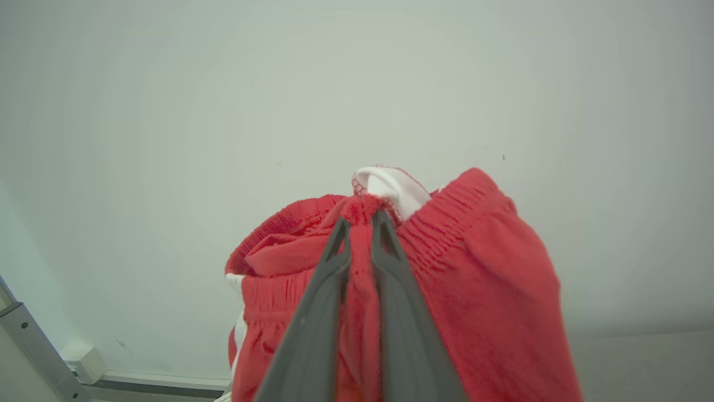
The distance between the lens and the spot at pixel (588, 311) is 49.6cm.
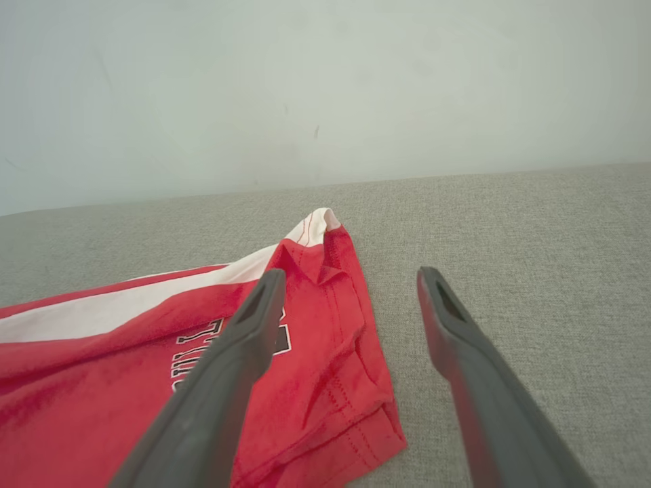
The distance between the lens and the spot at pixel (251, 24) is 39.4cm.
